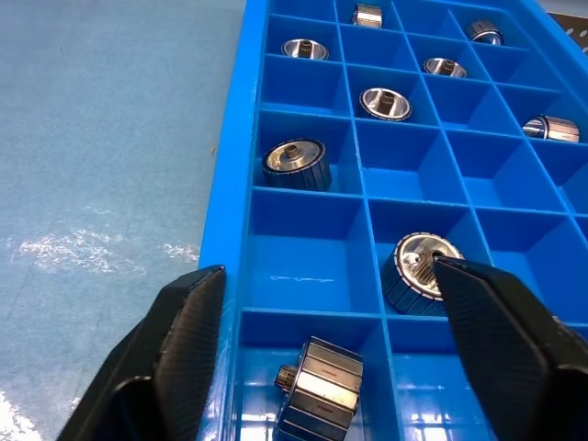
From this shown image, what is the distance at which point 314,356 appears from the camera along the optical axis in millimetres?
119

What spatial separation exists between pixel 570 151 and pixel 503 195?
4.2 cm

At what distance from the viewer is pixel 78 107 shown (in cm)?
22.0

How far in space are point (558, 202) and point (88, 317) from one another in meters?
0.22

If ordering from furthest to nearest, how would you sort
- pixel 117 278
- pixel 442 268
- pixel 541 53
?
pixel 541 53, pixel 117 278, pixel 442 268

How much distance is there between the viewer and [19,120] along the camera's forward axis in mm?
208

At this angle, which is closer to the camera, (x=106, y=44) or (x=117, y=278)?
(x=117, y=278)

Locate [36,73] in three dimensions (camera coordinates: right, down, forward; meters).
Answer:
(-0.171, -0.100, 0.234)

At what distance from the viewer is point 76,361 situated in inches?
5.41

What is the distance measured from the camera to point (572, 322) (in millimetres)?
158

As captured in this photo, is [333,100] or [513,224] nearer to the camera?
[513,224]

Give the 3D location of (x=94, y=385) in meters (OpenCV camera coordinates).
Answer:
(-0.035, 0.028, 0.062)

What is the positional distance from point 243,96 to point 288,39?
10.4 centimetres

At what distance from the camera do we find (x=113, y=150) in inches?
8.04

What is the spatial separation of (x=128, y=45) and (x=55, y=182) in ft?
0.45

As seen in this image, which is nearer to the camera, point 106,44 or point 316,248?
point 316,248

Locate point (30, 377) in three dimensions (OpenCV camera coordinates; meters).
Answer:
(-0.098, 0.056, 0.132)

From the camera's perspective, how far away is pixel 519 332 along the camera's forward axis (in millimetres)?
66

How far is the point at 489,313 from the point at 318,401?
0.06 m

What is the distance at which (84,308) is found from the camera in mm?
149

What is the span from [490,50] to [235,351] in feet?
0.92

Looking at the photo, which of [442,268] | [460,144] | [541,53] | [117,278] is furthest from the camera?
[541,53]

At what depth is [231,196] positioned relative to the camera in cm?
12.8
